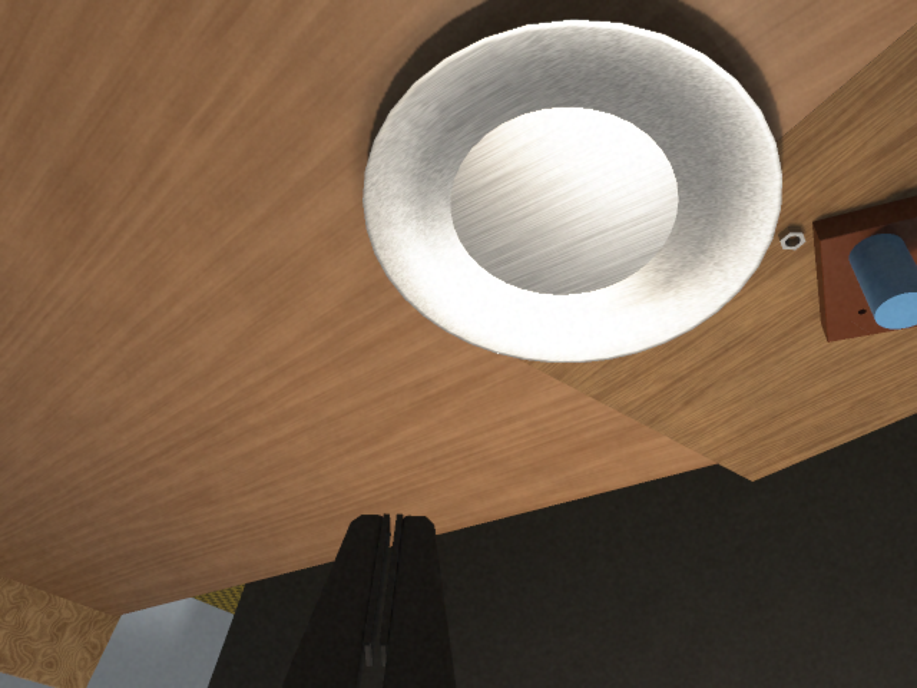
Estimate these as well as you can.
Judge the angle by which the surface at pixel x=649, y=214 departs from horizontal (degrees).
roughly 0°
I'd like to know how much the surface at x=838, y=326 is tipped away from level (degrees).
roughly 0°
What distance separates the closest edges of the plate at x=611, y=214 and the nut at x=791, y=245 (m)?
roughly 0.021 metres
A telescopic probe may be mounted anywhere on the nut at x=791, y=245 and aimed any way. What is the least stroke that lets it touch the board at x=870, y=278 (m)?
roughly 0.005 metres
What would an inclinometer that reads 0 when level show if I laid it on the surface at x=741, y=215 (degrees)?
roughly 24°
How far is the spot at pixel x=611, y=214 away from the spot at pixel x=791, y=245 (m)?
roughly 0.113 metres
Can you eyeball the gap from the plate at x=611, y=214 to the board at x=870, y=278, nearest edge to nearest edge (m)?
roughly 0.029 metres
